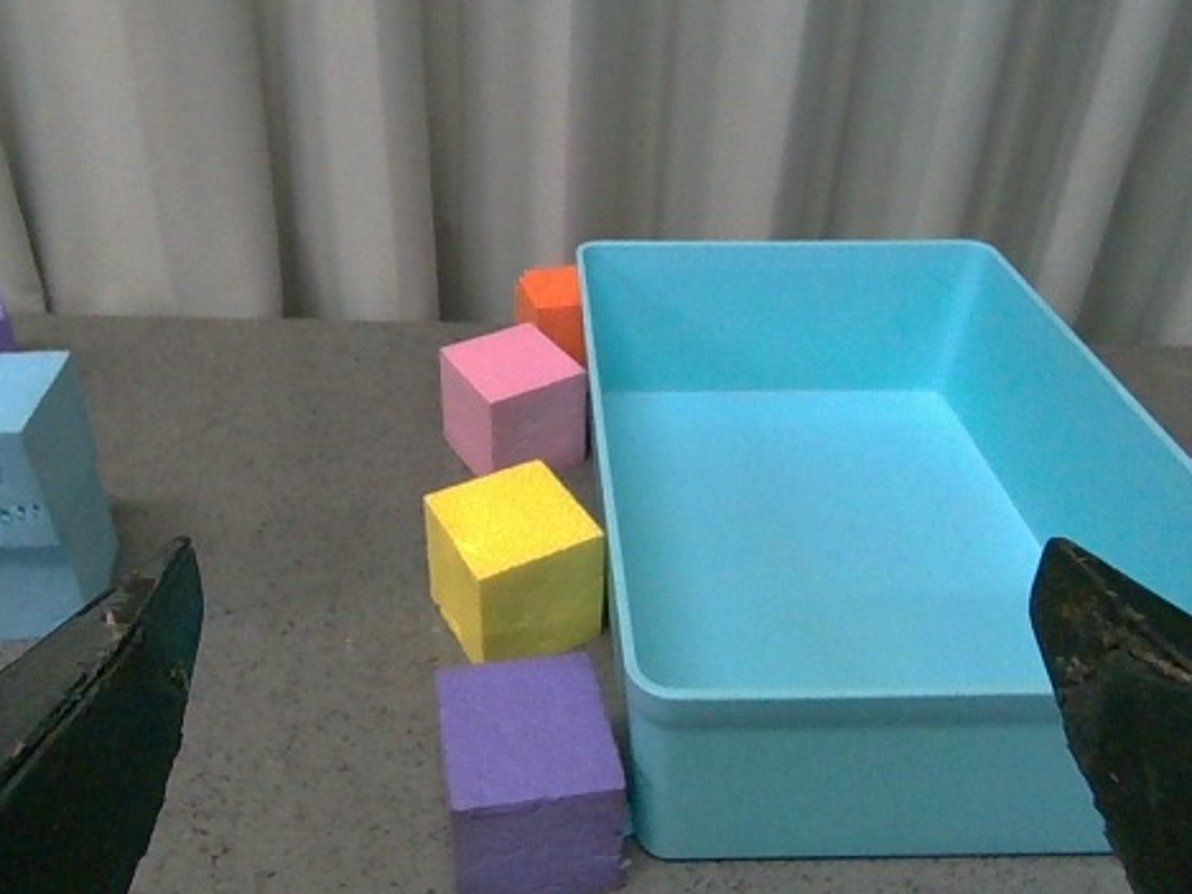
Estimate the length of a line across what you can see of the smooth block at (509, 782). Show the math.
Actual size ~ 5.9 cm
Opposite edges: (446, 789), (623, 771)
Apparent size = sqrt((623 - 446)**2 + (789 - 771)**2) = 178 px
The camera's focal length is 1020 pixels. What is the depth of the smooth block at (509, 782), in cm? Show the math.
Depth = focal length * actual size / apparent size = 1020 * 5.9 / 178 = 33.8 cm
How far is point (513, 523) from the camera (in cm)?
43.6
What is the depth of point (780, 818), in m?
0.35
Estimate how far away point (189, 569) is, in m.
0.10
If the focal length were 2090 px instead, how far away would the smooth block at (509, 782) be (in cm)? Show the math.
Depth = focal length * actual size / apparent size = 2090 * 5.9 / 178 = 69.3 cm
